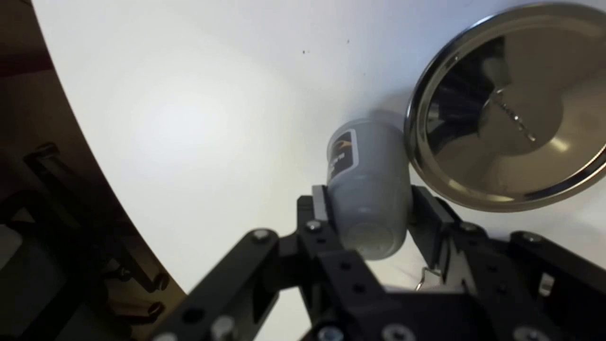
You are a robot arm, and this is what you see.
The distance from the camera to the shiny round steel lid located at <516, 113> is 7.4 inches.
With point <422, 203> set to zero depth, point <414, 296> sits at -2.2 inches.
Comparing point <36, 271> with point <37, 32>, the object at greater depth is point <37, 32>.
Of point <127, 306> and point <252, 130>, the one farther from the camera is point <127, 306>.
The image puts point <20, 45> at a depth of 44.6 inches.
